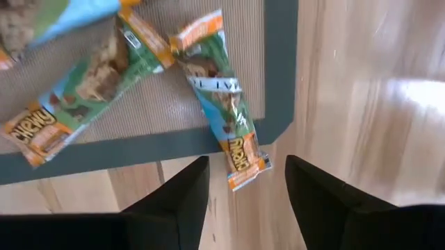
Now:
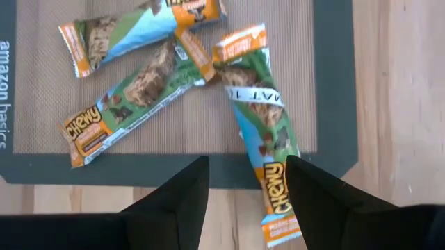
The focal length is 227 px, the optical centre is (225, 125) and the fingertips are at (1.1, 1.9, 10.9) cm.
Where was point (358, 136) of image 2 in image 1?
[294, 102]
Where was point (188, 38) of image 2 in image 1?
[137, 22]
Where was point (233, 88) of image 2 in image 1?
[196, 78]
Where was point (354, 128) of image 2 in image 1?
[292, 96]
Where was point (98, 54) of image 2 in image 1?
[20, 45]
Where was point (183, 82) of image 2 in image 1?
[141, 72]
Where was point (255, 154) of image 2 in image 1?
[219, 132]
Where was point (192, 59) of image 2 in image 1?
[147, 46]
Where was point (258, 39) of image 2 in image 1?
[215, 24]
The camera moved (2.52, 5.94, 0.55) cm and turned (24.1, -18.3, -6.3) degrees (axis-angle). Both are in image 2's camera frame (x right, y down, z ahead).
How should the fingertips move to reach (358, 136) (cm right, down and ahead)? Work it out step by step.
Same point in image 1: (294, 102)
Lens distortion: small
Without the rotation = (294, 102) rotated by (-24.1, 18.3, 6.3) degrees = (391, 220)
Disparity in y = 220 - 136 = 84 px
Pixels from centre = 220 - 125 = 95 px
Depth = (focal length * move down - pixels from centre * move ahead) / disparity = (227 * 5.94 - 95 * 0.55) / 84 = (1348.38 - 52.25) / 84 = 1296.13 / 84 = 15.4 cm
Right of the camera = (x - centre x) * depth / focal length = (358 - 225) * 15.4 / 227 = 9.0 cm
Down from the camera = (y - centre y) * depth / focal length = (136 - 125) * 15.4 / 227 = 0.7 cm
Offset = (right, down, depth) - fingertips = (9.0, 0.7, 15.4) - (1.1, 1.9, 10.9) = (7.9, -1.2, 4.5) cm
Would closing now pinch that exact spot? no
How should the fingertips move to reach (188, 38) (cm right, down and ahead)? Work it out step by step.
Same point in image 1: (137, 22)
Lens distortion: small
Without the rotation = (137, 22) rotated by (-24.1, 18.3, 6.3) degrees = (224, 123)
Disparity in y = 123 - 38 = 85 px
Pixels from centre = 123 - 125 = -2 px
Depth = (focal length * move down - pixels from centre * move ahead) / disparity = (227 * 5.94 - (-2) * 0.55) / 85 = (1348.38 - (-1.1)) / 85 = 1349.48 / 85 = 15.9 cm
Right of the camera: about -2.7 cm
Down from the camera: about -6.2 cm
Offset = (right, down, depth) - fingertips = (-2.7, -6.2, 15.9) - (1.1, 1.9, 10.9) = (-3.8, -8.1, 5.0) cm
Would closing now pinch that exact spot? no
